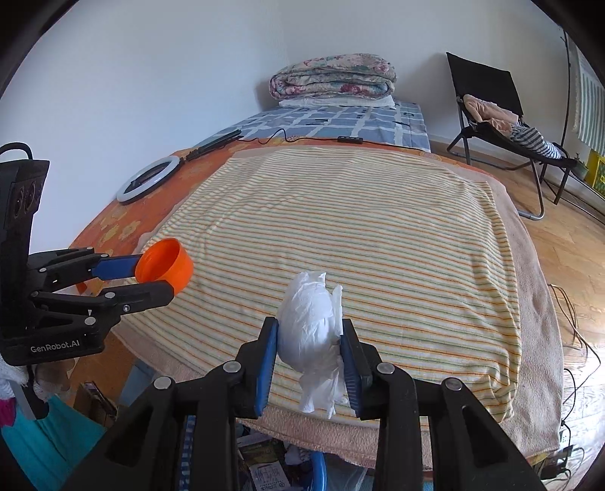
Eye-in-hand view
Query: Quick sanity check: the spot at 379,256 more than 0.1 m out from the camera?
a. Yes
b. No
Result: a. Yes
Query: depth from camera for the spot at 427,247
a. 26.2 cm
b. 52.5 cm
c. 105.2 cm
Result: a. 26.2 cm
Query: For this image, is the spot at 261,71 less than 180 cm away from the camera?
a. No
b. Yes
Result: b. Yes
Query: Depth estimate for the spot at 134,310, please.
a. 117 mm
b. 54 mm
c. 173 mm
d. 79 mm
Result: a. 117 mm
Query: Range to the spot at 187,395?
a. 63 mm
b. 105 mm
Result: a. 63 mm
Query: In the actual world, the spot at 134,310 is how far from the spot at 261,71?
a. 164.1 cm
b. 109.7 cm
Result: a. 164.1 cm
